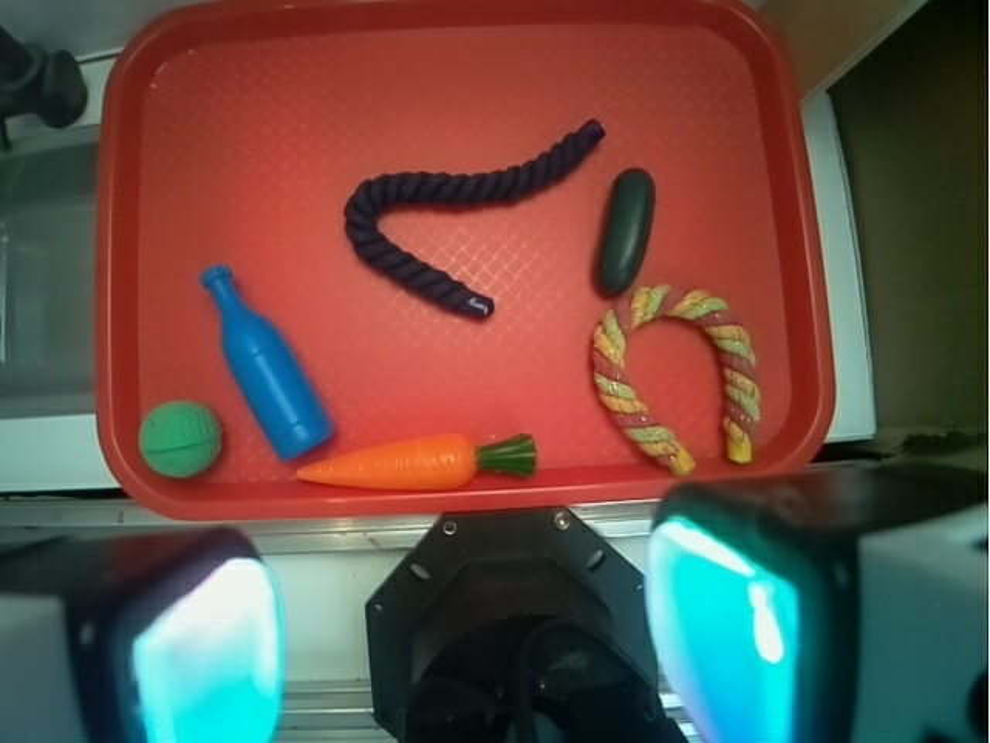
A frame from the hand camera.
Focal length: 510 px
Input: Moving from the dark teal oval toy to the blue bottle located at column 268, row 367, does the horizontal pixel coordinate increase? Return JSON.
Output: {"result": "no"}
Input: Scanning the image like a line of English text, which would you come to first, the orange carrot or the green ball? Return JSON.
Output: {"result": "the green ball"}
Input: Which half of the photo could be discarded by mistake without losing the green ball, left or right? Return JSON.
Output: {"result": "right"}
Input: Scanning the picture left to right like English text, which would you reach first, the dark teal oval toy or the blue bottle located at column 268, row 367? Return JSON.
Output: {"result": "the blue bottle"}
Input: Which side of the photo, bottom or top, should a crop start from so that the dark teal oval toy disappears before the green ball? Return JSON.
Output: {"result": "top"}
